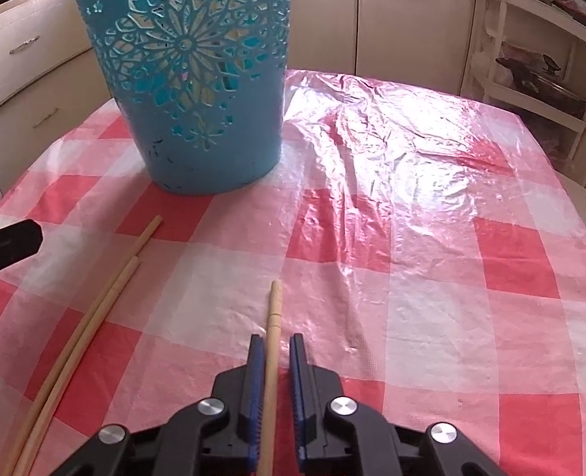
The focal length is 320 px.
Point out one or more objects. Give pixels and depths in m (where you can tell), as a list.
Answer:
- teal perforated basket [195,60]: 0.131 m
- tablecloth [434,230]: 0.174 m
- white shelf cart [538,54]
- single chopstick [274,335]: 0.130 m

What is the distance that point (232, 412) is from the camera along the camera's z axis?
74 millimetres

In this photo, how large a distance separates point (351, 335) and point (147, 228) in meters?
0.129

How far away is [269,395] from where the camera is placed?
0.361 ft

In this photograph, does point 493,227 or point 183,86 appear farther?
point 493,227

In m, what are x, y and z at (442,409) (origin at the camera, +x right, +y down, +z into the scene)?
(0.062, 0.067, 0.105)

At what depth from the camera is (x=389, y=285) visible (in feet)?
0.488

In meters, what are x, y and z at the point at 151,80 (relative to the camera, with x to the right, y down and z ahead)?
(-0.069, -0.081, 0.135)

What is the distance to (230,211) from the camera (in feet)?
0.618

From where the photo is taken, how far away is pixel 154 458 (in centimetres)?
5.6

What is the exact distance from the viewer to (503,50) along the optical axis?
0.648 meters

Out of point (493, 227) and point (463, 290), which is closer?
point (463, 290)

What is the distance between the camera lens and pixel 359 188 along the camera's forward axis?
199mm

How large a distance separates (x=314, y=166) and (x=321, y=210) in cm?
4.6

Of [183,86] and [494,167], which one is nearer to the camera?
[183,86]

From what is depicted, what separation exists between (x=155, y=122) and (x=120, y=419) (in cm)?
15.0

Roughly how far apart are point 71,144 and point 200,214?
0.699 ft

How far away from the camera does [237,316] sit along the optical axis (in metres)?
0.140
